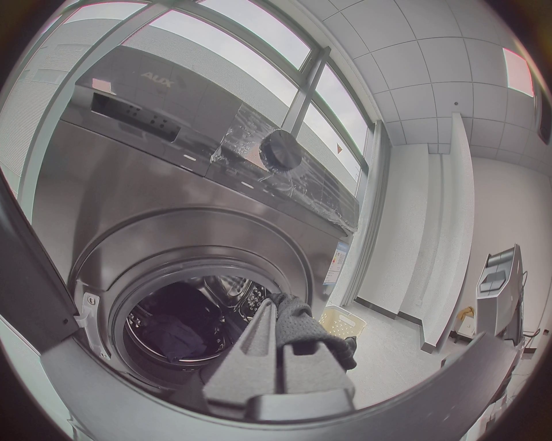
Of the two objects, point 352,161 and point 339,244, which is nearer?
point 339,244

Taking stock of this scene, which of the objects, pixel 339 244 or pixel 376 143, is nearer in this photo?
pixel 339 244

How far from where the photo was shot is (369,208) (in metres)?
1.708

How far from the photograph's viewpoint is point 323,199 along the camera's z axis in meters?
0.265

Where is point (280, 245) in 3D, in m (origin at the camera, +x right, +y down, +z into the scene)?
(0.007, 0.041, 0.237)

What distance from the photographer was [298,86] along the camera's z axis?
1087 millimetres

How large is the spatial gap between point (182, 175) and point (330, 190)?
25.1cm

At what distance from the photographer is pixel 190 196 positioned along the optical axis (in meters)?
0.150

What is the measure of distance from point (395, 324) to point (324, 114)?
270.9cm

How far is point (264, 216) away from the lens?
0.208 m

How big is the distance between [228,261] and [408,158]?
305.2 centimetres

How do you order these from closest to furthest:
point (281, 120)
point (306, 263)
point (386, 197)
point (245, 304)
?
point (306, 263) → point (245, 304) → point (281, 120) → point (386, 197)

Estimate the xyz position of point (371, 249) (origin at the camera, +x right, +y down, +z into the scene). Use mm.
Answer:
(1414, 451, 1958)

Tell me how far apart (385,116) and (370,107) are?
0.898 ft

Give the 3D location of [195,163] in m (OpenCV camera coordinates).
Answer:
(-0.087, -0.060, 0.143)

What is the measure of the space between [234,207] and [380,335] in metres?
1.882

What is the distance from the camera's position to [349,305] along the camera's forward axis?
180.6cm

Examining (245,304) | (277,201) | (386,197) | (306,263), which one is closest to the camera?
(277,201)

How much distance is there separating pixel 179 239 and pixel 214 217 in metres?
0.049

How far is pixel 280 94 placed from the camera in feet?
3.402

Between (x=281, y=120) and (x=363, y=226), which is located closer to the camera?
(x=281, y=120)

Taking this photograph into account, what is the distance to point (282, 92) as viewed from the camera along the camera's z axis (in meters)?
1.043

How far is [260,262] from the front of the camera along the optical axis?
226 millimetres
